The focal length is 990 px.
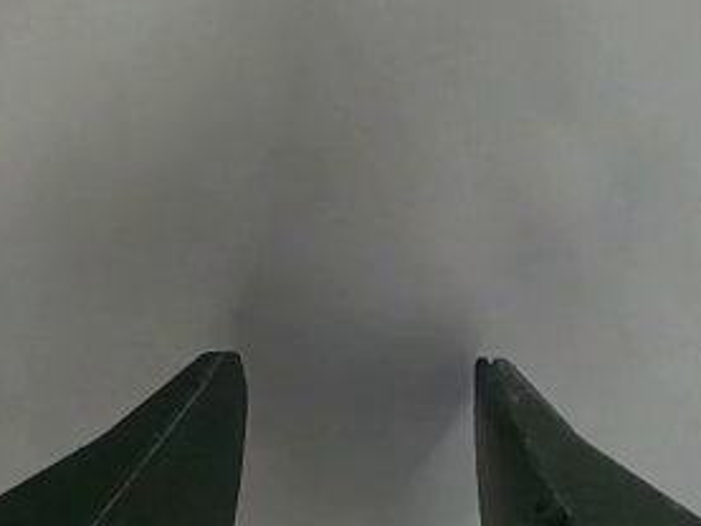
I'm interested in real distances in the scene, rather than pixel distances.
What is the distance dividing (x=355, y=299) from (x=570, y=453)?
0.06m

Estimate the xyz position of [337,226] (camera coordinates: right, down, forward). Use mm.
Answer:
(-2, -6, 154)

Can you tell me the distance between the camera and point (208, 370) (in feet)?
0.44

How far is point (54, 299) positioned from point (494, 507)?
0.08 metres

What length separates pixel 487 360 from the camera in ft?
0.49

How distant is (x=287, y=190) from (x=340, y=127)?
1.3 centimetres

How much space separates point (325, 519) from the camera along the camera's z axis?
0.17m

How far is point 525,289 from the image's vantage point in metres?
0.16

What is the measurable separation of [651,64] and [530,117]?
2.0 centimetres

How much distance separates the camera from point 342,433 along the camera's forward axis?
16.8 centimetres

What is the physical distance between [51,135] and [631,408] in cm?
10.3

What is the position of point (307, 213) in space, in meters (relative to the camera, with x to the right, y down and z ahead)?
(-0.006, -0.008, 0.154)

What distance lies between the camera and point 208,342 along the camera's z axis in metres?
0.16

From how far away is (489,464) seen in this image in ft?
0.40

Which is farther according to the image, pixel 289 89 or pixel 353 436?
pixel 353 436

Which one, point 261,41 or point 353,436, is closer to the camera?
point 261,41

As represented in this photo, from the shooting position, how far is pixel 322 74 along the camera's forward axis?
14.6cm

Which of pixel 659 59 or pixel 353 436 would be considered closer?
pixel 659 59

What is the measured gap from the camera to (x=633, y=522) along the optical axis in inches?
3.32

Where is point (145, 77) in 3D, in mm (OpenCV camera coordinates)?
(-30, -28, 147)

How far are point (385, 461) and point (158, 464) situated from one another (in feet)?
0.25
